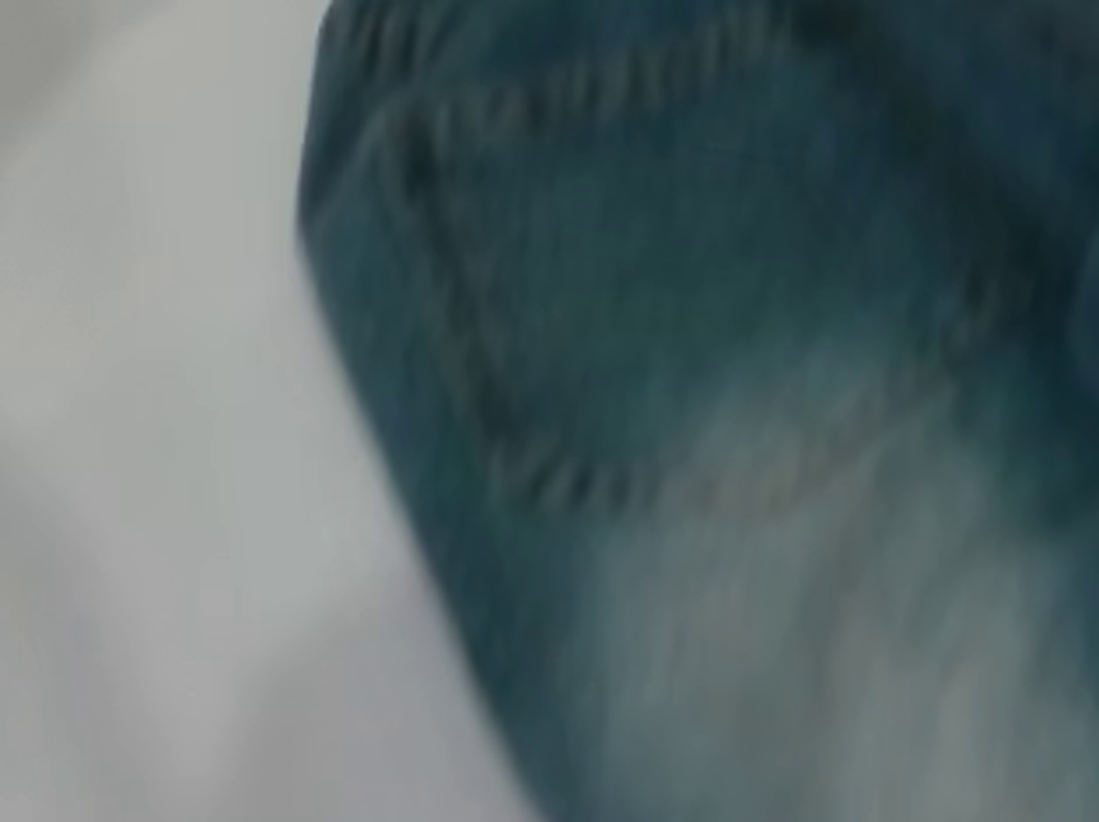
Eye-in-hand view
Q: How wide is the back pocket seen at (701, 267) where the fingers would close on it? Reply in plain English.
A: The back pocket seen at (701, 267) measures 12.0 centimetres across.
